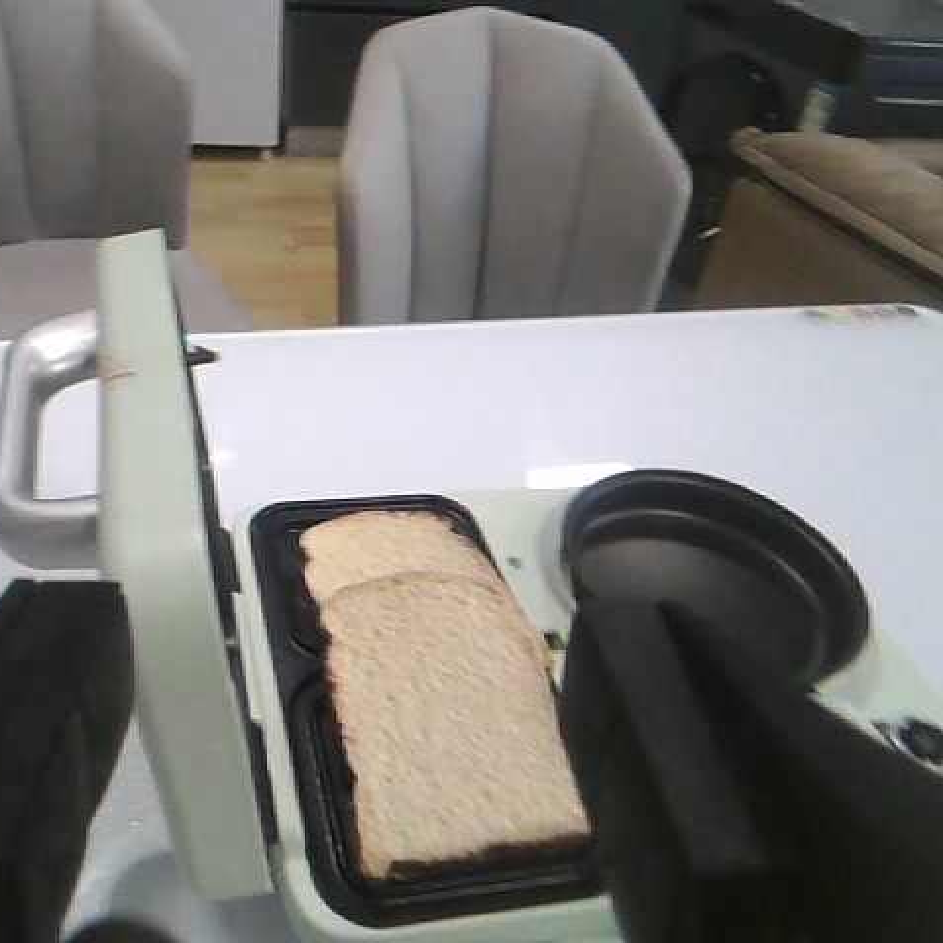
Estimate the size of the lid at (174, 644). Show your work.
True size ≈ 26.7 cm
Edges: (117, 239), (210, 896)
Size in pixels = √((210 − 117)² + (896 − 239)²) = 664 px
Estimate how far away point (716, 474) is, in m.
0.746
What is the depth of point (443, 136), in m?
1.297
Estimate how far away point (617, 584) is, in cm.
54.7
